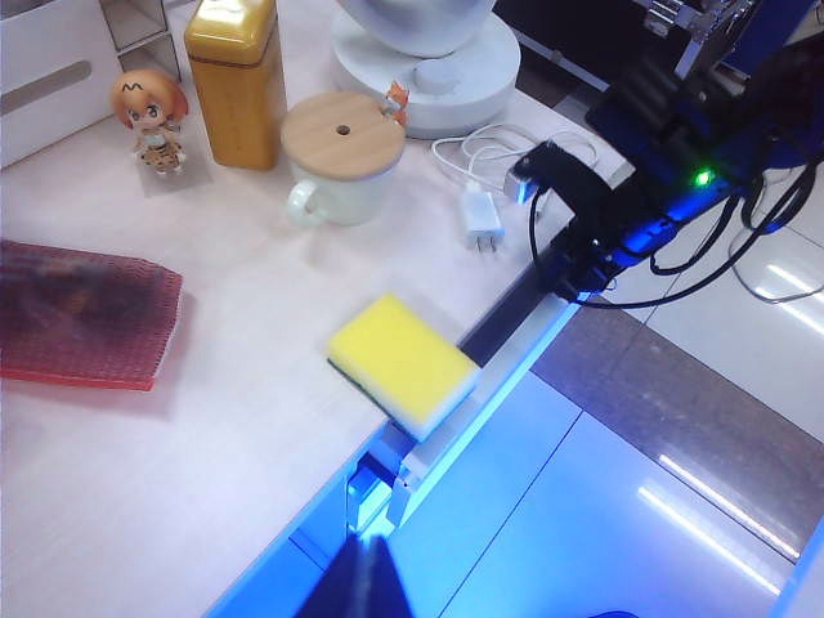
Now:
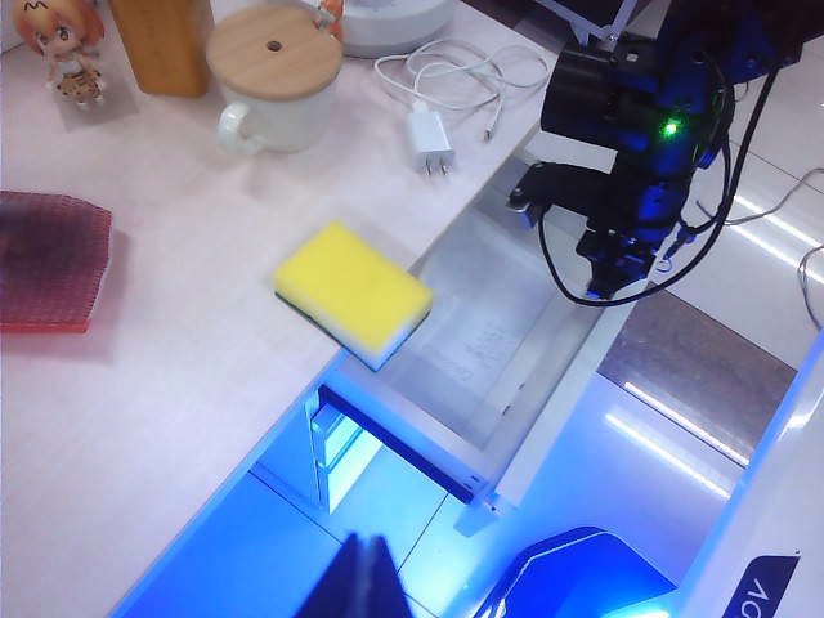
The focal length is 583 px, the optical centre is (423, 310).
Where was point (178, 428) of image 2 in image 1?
[228, 488]
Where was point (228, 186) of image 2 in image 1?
[290, 254]
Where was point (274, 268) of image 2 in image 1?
[328, 335]
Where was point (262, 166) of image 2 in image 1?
[323, 237]
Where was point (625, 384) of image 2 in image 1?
[661, 459]
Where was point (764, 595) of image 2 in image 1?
out of view
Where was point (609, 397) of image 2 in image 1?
[643, 471]
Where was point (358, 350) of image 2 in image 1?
[404, 421]
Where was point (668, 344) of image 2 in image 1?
[709, 422]
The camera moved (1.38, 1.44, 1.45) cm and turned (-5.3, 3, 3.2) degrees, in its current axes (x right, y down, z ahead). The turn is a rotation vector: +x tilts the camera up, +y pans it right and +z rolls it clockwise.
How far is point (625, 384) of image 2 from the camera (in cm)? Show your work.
Same point in image 1: (661, 459)
Lens distortion: small
Without the rotation = (661, 459) rotated by (5.3, -3, -3.2) degrees = (628, 388)
Shift in y = 388 - 384 = 4 px, too small to triangulate
Depth ≈ 130.6 cm
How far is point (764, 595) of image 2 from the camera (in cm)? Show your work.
Same point in image 1: out of view, so can't triangulate
Depth ≈ 39.3 cm
